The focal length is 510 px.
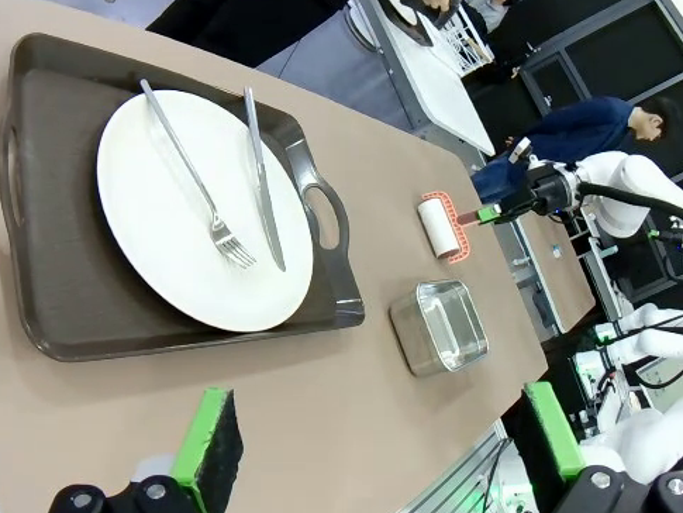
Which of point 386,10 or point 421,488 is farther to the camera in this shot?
point 386,10

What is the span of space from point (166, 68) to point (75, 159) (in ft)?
0.628

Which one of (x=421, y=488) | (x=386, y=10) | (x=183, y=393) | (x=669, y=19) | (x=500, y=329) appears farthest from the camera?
(x=669, y=19)

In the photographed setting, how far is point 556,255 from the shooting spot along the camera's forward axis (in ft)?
7.882

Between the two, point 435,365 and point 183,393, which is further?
point 435,365

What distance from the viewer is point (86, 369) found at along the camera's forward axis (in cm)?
32.8

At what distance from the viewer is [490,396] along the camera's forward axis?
32.91 inches

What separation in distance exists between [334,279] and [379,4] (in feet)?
3.749

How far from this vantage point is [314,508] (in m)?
0.435

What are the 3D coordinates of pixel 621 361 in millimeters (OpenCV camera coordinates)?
(1204, 456, 1945)

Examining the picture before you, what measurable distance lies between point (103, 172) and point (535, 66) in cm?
466.6

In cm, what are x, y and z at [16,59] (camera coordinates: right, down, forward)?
(-27.1, -16.1, 34.1)

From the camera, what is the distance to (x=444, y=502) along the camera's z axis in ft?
2.795

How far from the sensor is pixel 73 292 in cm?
34.4

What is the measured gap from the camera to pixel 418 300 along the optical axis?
2.108 feet

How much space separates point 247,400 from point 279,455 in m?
0.058

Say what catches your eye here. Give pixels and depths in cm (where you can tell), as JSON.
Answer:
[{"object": "pan", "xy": [441, 323]}, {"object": "plate", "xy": [164, 236], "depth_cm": 41.7}, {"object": "tray", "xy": [58, 336], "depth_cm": 32.0}, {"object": "roller", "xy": [444, 223], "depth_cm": 88.1}]

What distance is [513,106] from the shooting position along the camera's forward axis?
450.6cm
